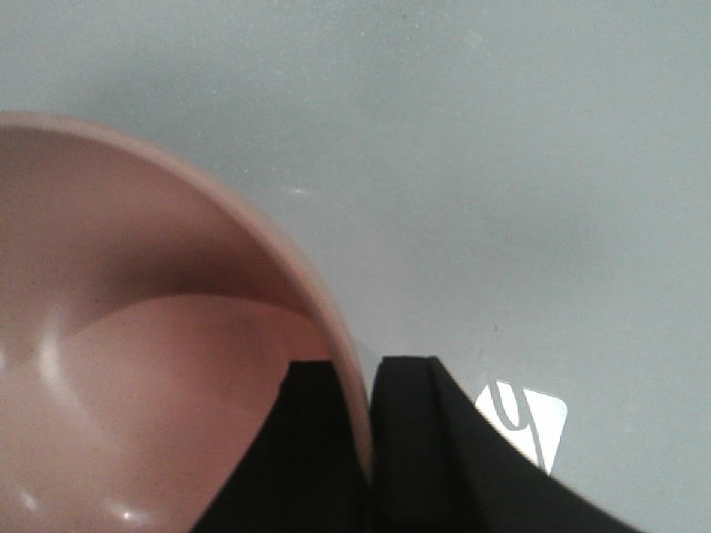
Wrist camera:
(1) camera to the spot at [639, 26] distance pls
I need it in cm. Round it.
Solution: 18 cm
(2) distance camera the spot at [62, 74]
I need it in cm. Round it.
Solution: 21 cm
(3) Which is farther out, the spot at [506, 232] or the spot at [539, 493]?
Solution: the spot at [506, 232]
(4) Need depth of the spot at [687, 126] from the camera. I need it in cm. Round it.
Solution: 18 cm
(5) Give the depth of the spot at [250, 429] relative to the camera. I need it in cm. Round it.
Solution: 16 cm
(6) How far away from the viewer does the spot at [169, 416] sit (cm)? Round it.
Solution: 16 cm
